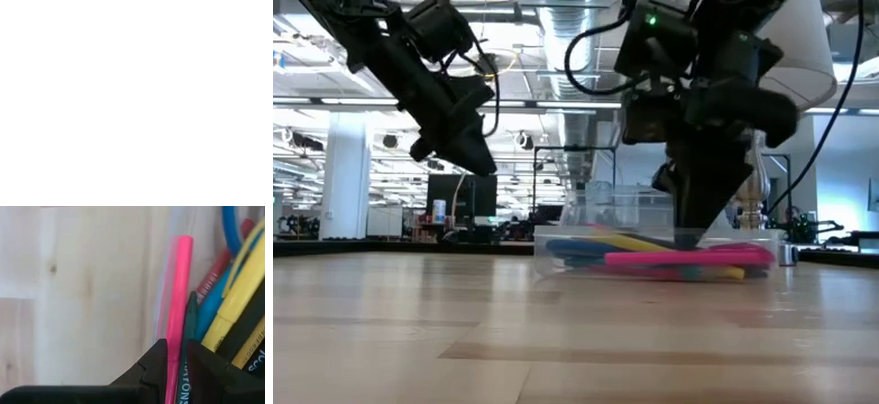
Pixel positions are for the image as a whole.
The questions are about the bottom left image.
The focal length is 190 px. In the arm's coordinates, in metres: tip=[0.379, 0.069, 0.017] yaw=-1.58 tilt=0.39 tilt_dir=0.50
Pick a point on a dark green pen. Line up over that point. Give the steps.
Dark green pen: pixel (187, 365)
Going straight down, the gripper lands at: (178, 344)
Gap right in the image ~ 0.006 m
Gap up in the image ~ -0.008 m
Image right, in the arm's axes = (cos(yaw), sin(yaw)) = (cos(-1.58), sin(-1.58)) = (-0.009, -1.000)
Image up, in the arm's axes = (-sin(yaw), cos(yaw)) = (1.000, -0.009)
Move = gap right * image right + gap up * image up = 0.006 * (-0.009, -1.000) + (-0.008) * (1.000, -0.009) = (-0.008, -0.006) m
New position = tip + move = (0.379, 0.069) + (-0.008, -0.006) = (0.371, 0.063) m
Distance to move = sqrt((-0.008)**2 + (-0.006)**2) = 0.010 m
Lined up already (within 0.02 m)? 0.010 < 0.02, so yes
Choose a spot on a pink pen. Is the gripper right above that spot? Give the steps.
Pink pen: pixel (176, 294)
Going straight down, the gripper lands at: (178, 344)
Gap right in the image ~ -0.001 m
Gap up in the image ~ 0.031 m
Image right, in the arm's axes = (cos(yaw), sin(yaw)) = (cos(-1.58), sin(-1.58)) = (-0.009, -1.000)
Image up, in the arm's axes = (-sin(yaw), cos(yaw)) = (1.000, -0.009)
Move = gap right * image right + gap up * image up = -0.001 * (-0.009, -1.000) + 0.031 * (1.000, -0.009) = (0.031, 0.001) m
New position = tip + move = (0.379, 0.069) + (0.031, 0.001) = (0.410, 0.070) m
Distance to move = sqrt(0.031**2 + 0.001**2) = 0.031 m
Lined up (within 0.02 m)? 0.031 >= 0.02, so no
